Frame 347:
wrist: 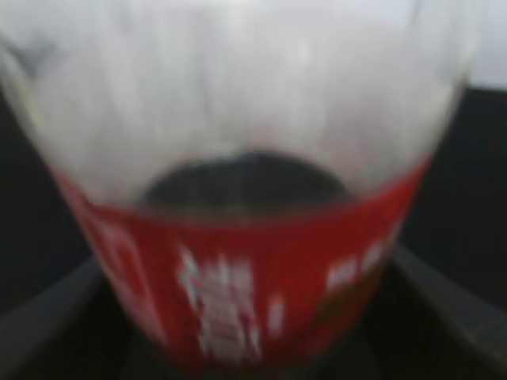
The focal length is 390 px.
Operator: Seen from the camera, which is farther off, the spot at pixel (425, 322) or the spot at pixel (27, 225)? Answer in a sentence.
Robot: The spot at pixel (27, 225) lies farther out.
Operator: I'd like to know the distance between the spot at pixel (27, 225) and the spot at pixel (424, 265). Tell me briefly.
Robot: approx 201 millimetres
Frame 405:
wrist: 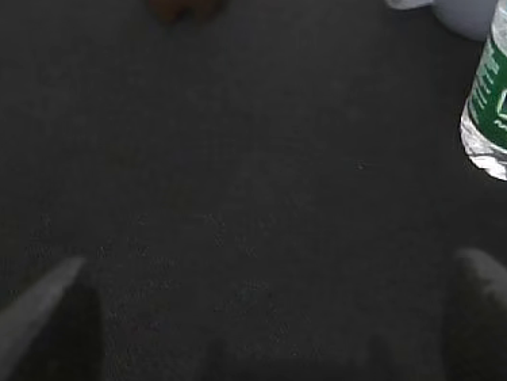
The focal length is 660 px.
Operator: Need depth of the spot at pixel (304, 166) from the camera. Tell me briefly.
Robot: 350 millimetres or so.
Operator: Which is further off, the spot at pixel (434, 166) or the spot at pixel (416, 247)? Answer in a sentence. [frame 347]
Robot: The spot at pixel (434, 166) is more distant.
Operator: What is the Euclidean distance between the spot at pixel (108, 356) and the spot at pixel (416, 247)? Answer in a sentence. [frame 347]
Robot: It's about 159 millimetres.
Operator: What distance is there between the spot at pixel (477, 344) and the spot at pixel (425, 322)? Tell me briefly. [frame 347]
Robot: ~14 millimetres
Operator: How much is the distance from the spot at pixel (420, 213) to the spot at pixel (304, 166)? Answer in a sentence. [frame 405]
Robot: I'd say 64 millimetres.
